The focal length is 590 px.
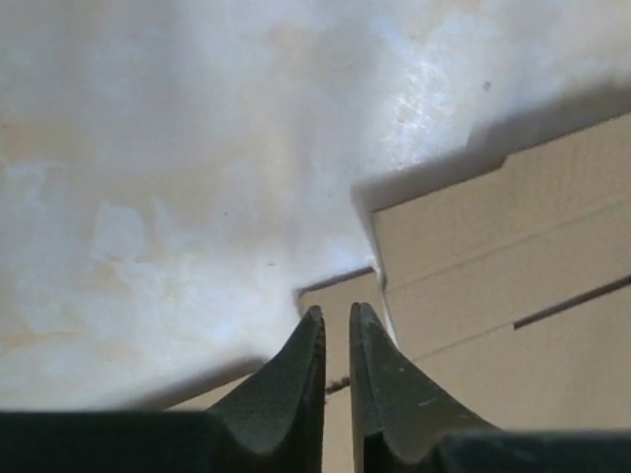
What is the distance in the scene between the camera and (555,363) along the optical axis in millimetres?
209

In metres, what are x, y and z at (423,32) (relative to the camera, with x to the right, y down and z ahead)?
(0.028, -0.053, 0.152)

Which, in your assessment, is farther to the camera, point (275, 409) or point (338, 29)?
point (338, 29)

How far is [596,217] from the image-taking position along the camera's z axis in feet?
0.607

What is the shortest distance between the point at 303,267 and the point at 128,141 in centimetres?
6.0

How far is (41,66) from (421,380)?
0.362 feet

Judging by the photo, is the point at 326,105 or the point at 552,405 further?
the point at 552,405

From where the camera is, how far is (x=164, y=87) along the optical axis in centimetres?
14.5

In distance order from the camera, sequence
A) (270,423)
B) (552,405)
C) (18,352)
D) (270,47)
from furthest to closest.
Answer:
(552,405)
(18,352)
(270,47)
(270,423)

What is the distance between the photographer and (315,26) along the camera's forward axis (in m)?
0.147

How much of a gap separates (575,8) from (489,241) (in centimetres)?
7.0

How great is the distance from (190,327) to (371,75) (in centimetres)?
8.9

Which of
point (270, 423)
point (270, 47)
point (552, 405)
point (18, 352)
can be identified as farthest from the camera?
point (552, 405)

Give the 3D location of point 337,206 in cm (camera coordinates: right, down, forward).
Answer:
(0.6, -0.9, 16.9)

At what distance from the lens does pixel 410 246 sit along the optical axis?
176mm

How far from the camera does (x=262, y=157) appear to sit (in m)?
0.158

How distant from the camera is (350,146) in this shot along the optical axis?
0.162m

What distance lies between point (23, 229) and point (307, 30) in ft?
0.288

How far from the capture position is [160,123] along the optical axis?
0.149 metres

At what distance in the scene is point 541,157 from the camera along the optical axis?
0.171 metres

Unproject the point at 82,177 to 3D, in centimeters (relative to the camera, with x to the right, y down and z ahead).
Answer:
(-5.8, -1.5, 15.0)

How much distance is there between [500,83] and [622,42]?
0.039 m
